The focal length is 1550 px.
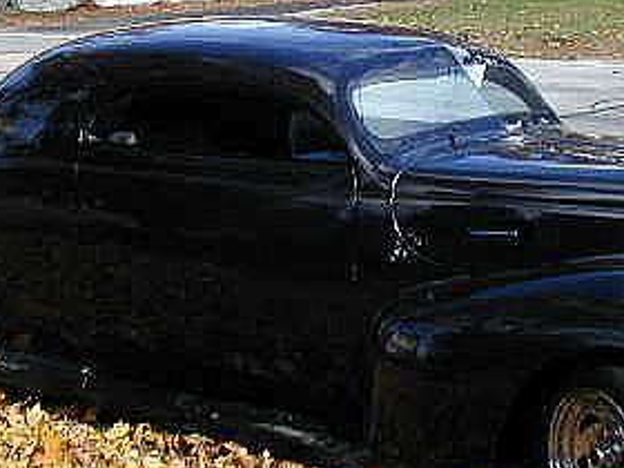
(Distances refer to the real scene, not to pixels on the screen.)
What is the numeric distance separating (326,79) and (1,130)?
1.79 metres

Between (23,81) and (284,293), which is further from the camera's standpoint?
(23,81)

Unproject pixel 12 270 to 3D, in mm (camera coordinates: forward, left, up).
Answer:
(6944, 1333, -162)

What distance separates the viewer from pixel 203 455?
6.30 metres

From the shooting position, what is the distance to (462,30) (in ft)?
93.0

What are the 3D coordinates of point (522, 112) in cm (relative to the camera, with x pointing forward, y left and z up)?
(663, -91, 52)

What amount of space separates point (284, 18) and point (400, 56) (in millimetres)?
1032

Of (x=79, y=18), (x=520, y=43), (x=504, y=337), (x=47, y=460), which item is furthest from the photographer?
(x=79, y=18)

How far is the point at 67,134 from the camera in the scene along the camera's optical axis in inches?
266

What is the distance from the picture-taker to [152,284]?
6.44 metres

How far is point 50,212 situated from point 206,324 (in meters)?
0.97

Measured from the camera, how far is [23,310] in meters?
6.94

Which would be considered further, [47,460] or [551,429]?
[47,460]

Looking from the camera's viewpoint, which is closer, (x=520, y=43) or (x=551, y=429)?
(x=551, y=429)

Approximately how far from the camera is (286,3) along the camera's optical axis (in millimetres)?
40694

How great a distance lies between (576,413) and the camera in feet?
17.4

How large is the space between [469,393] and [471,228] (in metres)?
0.59

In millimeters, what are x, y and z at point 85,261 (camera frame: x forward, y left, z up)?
(6652, 965, -117)

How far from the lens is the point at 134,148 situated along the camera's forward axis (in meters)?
6.54

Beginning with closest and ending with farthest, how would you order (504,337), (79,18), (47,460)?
(504,337) < (47,460) < (79,18)

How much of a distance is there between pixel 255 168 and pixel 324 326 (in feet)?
2.29

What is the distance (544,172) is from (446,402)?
91 centimetres

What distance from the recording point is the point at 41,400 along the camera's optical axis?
7.17m
